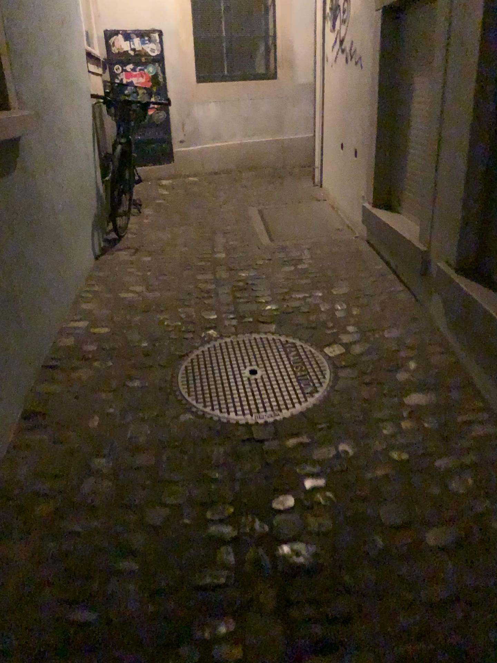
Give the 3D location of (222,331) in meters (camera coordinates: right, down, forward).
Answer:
(-0.13, 0.04, 2.80)

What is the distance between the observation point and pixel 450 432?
6.44 ft

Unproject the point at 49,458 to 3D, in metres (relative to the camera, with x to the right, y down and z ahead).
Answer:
(-0.69, 0.47, 1.92)

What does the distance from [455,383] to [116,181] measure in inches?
120

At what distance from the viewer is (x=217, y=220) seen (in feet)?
14.7

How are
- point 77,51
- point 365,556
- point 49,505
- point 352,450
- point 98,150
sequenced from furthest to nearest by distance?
point 98,150 > point 77,51 > point 352,450 > point 49,505 > point 365,556

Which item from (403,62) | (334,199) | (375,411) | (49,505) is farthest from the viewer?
(334,199)

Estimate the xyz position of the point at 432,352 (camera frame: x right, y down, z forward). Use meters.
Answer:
(0.82, 0.12, 2.45)

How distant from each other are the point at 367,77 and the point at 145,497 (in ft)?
10.4

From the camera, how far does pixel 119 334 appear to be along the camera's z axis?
275cm

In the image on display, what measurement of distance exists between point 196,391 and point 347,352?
2.40 feet

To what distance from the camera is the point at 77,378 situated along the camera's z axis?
7.88ft

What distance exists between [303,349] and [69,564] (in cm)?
142

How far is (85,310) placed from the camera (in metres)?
2.96

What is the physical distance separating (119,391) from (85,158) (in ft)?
6.02

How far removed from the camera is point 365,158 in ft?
12.6

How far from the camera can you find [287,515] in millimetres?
1688

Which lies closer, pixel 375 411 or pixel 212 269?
pixel 375 411

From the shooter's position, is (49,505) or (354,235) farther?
(354,235)

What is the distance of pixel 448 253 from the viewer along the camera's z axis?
7.95ft

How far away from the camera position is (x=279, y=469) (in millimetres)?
1881

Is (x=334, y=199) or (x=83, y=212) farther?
(x=334, y=199)

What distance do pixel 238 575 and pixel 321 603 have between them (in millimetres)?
241
